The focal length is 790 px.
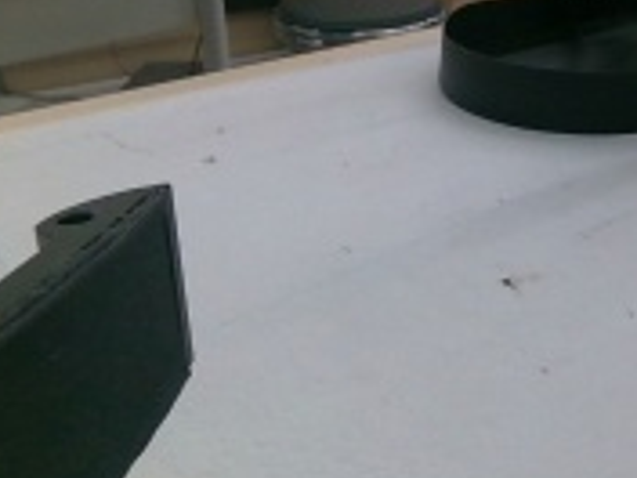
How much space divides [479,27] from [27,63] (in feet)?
6.295

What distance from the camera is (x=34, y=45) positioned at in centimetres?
198.1

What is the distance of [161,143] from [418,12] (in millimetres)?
1085

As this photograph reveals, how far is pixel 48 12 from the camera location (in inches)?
77.81

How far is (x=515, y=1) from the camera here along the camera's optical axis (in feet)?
1.523

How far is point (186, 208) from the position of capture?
312 mm

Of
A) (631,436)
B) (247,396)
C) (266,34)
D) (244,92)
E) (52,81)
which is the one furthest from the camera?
(266,34)

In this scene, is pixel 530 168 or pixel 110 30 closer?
pixel 530 168

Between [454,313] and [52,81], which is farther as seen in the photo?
[52,81]

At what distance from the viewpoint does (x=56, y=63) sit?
2.217 metres

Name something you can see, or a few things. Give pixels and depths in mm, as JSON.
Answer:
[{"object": "tray", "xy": [584, 85], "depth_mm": 335}]

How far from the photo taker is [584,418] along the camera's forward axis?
190 mm

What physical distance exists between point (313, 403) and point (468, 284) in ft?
0.225

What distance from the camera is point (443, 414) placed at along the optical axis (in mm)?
198

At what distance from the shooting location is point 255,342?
0.234 metres

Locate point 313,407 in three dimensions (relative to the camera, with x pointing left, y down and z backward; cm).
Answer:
(0.0, 4.2, -20.7)

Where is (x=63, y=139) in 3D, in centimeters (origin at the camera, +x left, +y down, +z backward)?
(11.2, -4.6, -38.3)

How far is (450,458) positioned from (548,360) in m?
0.044
